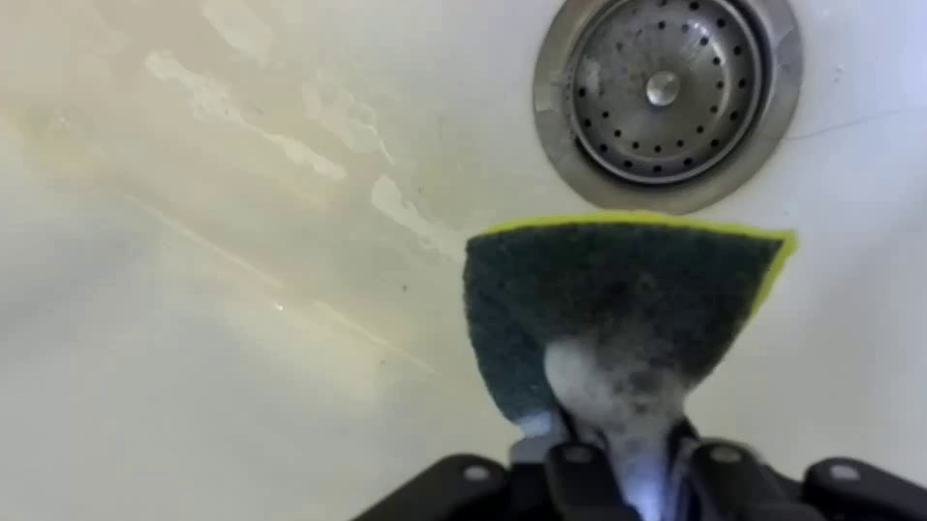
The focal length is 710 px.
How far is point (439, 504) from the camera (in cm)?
11.1
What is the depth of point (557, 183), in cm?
32.4
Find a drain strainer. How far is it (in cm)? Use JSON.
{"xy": [668, 54], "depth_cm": 30.8}
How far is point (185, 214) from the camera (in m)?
0.335
